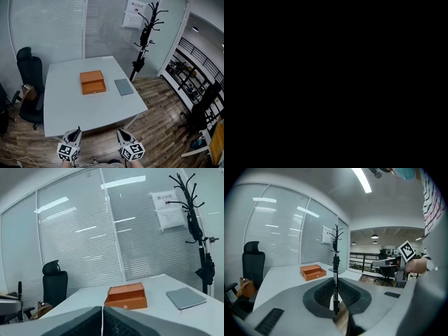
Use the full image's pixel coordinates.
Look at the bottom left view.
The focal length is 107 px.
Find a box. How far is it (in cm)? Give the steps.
Position in the image: (126, 296)
Endpoints: (106, 298), (145, 295)
Span in pixels = sqrt((145 - 106)^2 + (298 - 295)^2) = 39 px
Real span: about 25.8 cm
Depth = focal length * real span / span in pixels = 107 * 25.8 / 39 = 70.8 cm
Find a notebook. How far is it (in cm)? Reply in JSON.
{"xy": [186, 297], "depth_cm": 46.1}
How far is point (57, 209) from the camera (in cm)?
143.7
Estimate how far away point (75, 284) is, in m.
1.352
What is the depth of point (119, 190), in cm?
125.5
